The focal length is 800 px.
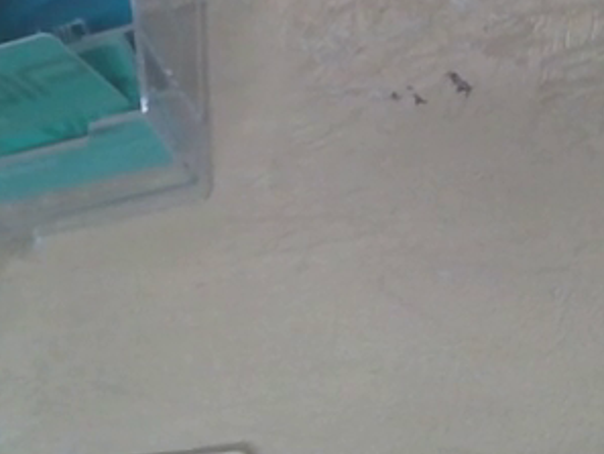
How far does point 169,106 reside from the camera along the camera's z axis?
0.300 m

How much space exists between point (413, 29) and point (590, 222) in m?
0.102

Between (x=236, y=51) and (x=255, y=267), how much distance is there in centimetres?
9.4

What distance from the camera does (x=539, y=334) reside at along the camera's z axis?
260 millimetres

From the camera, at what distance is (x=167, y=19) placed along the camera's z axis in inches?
12.08

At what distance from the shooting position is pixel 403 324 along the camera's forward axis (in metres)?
0.277

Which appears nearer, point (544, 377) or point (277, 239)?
point (544, 377)

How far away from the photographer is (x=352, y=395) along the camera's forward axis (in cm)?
27.6

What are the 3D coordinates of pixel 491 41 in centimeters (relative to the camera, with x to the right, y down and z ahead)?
(7.2, -7.0, 29.4)

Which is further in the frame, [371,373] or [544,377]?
[371,373]

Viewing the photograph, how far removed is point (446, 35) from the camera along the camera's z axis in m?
0.301

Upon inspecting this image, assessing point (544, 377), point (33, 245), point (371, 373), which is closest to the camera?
point (544, 377)

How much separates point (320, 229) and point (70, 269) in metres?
0.106

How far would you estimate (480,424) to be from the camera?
25.9 cm

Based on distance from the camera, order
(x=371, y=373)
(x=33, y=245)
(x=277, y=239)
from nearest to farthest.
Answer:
1. (x=371, y=373)
2. (x=277, y=239)
3. (x=33, y=245)

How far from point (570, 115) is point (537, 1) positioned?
4.9 cm

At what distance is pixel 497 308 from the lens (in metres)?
0.267

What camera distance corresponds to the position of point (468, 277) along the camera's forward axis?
27.3cm

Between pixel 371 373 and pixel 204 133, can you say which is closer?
pixel 371 373

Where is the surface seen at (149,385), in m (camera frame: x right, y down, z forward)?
(-0.055, 0.057, 0.304)

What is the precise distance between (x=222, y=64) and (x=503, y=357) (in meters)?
0.164

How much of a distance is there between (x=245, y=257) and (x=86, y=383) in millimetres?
76

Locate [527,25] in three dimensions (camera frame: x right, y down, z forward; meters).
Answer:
(0.085, -0.075, 0.290)
